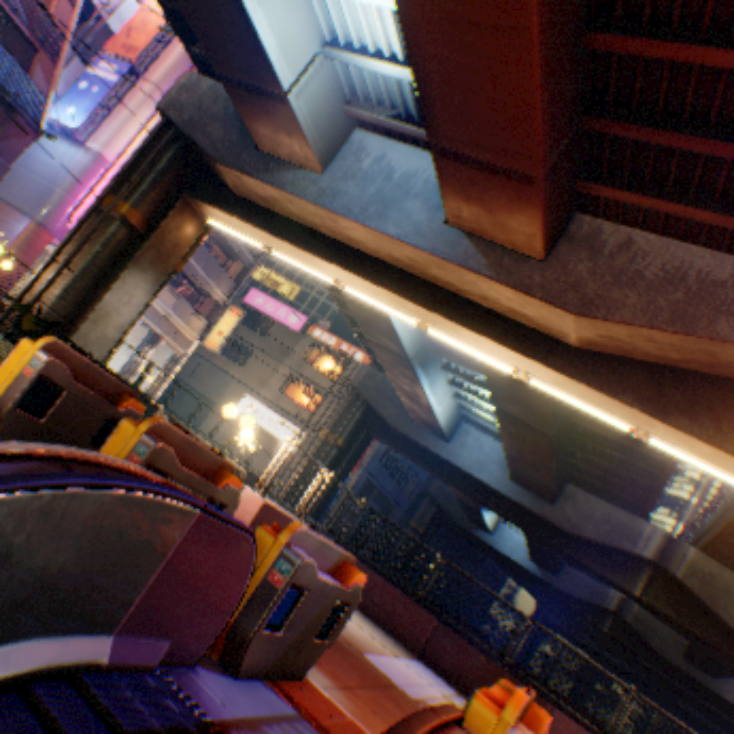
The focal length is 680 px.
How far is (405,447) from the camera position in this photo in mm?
37244

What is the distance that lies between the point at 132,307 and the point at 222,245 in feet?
83.9

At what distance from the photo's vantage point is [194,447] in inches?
276

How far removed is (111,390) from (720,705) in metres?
57.1

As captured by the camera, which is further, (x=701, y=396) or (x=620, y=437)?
(x=620, y=437)

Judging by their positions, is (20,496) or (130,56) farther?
(130,56)

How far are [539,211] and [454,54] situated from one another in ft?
11.5

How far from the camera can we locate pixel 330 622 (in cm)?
692

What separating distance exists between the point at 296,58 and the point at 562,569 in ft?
169

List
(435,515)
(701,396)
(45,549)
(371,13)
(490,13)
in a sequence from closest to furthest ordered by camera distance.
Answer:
(45,549), (490,13), (371,13), (701,396), (435,515)

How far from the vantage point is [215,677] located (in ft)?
16.6

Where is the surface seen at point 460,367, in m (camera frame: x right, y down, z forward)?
(3.60, -0.15, 28.71)

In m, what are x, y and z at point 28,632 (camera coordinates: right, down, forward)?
(-1.62, 1.26, 3.19)

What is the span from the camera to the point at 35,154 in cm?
3165

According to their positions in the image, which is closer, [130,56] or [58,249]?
[58,249]

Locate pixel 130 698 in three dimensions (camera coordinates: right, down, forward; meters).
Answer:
(-1.31, 1.79, 3.76)

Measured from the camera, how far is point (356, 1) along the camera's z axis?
1155 cm

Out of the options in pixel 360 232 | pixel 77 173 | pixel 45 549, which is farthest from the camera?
pixel 77 173

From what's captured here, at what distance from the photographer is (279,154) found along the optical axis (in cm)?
1601

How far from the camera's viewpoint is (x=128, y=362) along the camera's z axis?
4391 cm

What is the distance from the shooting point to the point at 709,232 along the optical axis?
43.4ft

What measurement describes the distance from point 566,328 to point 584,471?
19.6 meters

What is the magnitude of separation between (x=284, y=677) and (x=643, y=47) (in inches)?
356
